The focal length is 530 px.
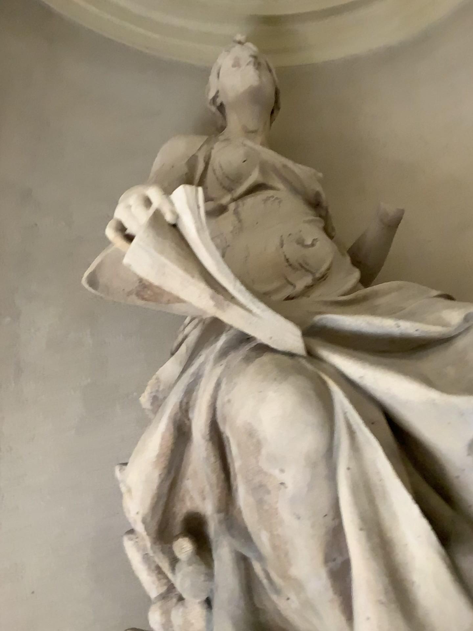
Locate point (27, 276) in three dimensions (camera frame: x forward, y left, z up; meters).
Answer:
(2.21, 0.88, 0.16)

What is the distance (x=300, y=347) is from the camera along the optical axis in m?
1.26

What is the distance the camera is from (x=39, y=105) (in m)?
2.62

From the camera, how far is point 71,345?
2217 mm

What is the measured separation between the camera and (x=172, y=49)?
11.3 feet

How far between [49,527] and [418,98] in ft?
10.0

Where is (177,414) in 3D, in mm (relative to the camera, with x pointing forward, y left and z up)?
(1367, 156, -260)

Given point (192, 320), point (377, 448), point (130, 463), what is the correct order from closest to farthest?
point (377, 448) < point (130, 463) < point (192, 320)

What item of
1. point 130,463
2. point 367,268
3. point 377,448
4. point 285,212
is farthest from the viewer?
point 367,268

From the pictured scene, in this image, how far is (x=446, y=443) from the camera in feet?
4.03

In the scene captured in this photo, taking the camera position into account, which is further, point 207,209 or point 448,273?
point 448,273

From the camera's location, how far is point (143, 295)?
147 centimetres

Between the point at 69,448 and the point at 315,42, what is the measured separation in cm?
311

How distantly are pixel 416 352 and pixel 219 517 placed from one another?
69 cm

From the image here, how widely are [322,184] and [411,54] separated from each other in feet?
3.69

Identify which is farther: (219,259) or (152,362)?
(152,362)

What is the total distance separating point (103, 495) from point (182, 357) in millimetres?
730

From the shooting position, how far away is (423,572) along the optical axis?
1.06 metres

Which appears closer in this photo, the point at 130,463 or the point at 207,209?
the point at 130,463

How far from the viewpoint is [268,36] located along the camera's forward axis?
3.65 meters

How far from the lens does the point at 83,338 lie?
227 cm

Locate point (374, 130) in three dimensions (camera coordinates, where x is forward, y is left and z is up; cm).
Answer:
(322, -84, 112)

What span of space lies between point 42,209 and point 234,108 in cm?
101
